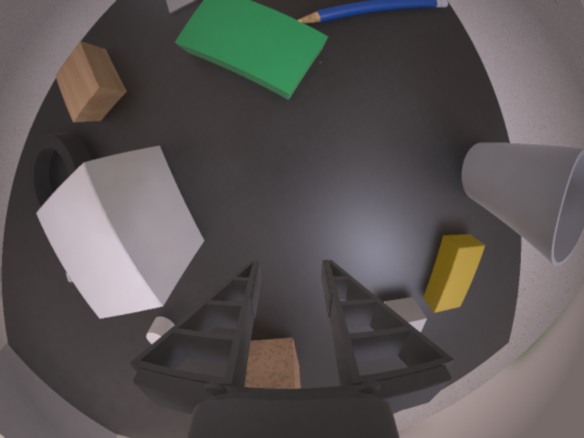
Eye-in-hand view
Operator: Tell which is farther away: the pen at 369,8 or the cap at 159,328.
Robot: The cap
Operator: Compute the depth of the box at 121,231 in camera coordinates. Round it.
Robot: 9 centimetres
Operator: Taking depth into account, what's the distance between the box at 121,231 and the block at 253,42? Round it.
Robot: 13 centimetres
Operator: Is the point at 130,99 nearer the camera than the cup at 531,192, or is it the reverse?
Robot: The cup at 531,192
